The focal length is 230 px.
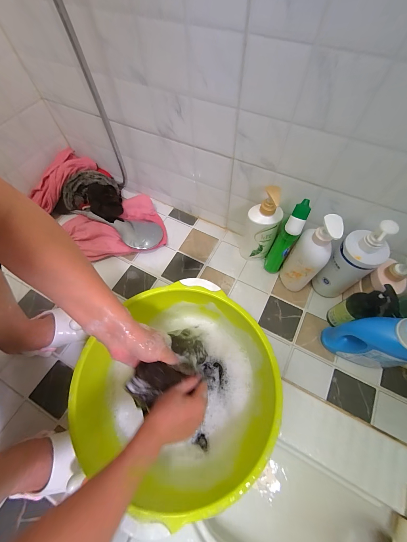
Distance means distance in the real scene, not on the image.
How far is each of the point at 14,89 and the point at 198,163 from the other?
1.825ft

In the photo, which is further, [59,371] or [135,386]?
[59,371]

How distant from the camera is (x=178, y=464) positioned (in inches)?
16.21

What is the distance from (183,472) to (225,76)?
2.275 ft

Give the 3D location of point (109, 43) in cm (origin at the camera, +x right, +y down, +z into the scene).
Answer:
(-18.8, -45.5, 45.3)

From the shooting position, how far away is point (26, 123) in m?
0.671

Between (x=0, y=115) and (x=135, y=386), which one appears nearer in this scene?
(x=135, y=386)

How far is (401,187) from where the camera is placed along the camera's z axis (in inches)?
15.42

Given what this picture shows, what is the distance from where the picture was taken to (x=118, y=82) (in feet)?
1.681

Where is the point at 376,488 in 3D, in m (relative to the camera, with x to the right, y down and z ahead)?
(0.343, 0.432, 0.449)

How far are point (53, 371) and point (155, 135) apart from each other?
0.634 metres

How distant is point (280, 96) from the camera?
367mm

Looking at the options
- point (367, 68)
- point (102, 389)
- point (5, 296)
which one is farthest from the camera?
point (102, 389)

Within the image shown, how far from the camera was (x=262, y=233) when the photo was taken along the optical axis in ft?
1.791

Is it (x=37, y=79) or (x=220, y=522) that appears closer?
(x=220, y=522)

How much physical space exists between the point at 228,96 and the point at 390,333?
51.7cm

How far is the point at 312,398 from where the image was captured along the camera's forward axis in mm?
517

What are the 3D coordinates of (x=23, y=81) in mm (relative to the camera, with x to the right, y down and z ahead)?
(-502, -529, 631)

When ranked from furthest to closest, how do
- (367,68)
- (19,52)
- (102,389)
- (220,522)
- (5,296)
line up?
(19,52) > (220,522) > (102,389) > (5,296) > (367,68)

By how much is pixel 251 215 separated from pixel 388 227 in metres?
0.257

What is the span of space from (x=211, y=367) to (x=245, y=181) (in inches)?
17.15

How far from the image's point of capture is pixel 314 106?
1.159 ft

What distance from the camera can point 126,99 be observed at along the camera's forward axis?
533 millimetres
